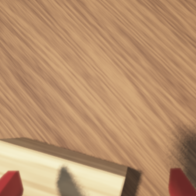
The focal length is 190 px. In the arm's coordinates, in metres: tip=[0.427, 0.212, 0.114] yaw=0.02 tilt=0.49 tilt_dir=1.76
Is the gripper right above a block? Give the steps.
Block: at (59, 192)
Spot straight below the gripper: (111, 159)
Gap right in the picture ≈ -0.024 m
Gap up in the picture ≈ -0.013 m
Picture right, in the arm's axes = (cos(yaw), sin(yaw)) = (cos(0.02), sin(0.02)) = (1.000, 0.020)
Picture up, in the arm's axes = (-sin(yaw), cos(yaw)) = (-0.020, 1.000)
Move = gap right × picture right + gap up × picture up = -0.024 × (1.000, 0.020) + (-0.013) × (-0.020, 1.000) = (-0.024, -0.013) m
Goal = tip + move = (0.427, 0.212) + (-0.024, -0.013) = (0.403, 0.199) m
Distance to move = √((-0.024)² + (-0.013)²) = 0.027 m
Lined up (within 0.02 m)? 0.027 ≥ 0.02, so no
